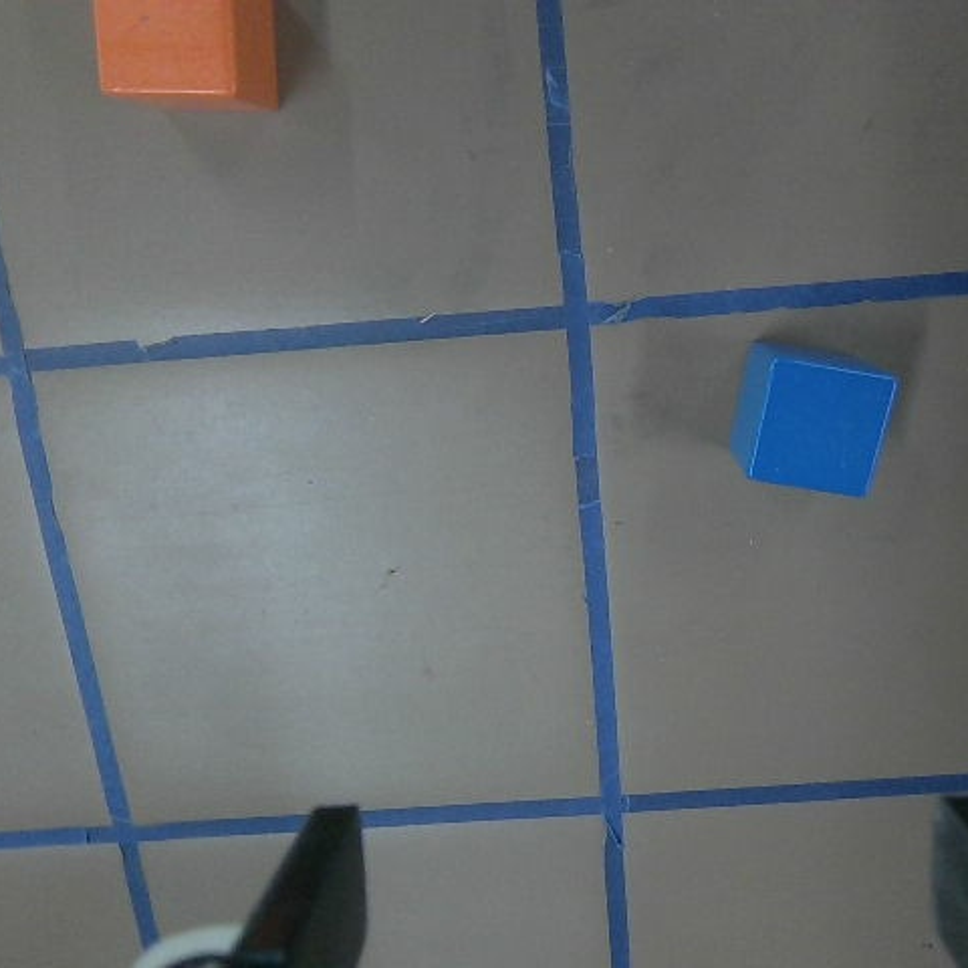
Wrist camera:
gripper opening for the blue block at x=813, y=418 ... 0.06 metres
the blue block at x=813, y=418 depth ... 0.36 metres
